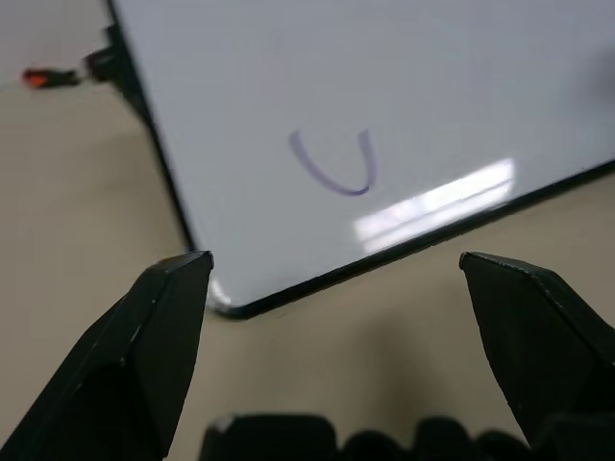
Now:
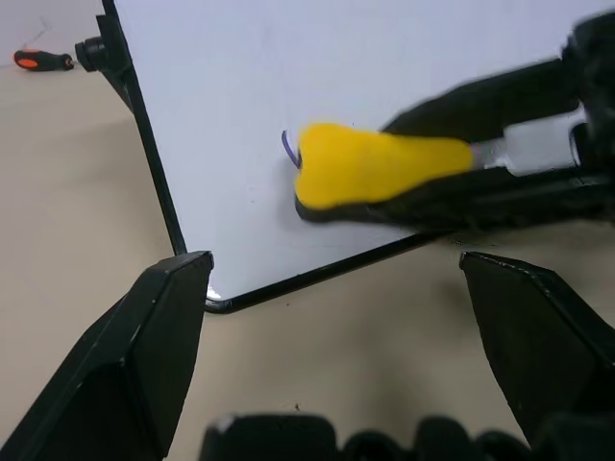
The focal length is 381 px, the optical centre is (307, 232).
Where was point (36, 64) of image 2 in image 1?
[45, 80]
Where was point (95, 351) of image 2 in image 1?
on the gripper
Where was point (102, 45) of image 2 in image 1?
[108, 57]
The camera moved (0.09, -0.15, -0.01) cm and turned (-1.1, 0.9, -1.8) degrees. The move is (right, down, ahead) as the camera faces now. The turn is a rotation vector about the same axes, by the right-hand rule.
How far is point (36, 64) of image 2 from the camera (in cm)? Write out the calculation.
In image 1: (45, 80)
Lens distortion: too large to triangulate
Depth by eye: about 39.3 cm
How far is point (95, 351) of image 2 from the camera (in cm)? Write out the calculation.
In image 1: it moves with the camera, so can't triangulate
Depth by eye: about 6.0 cm
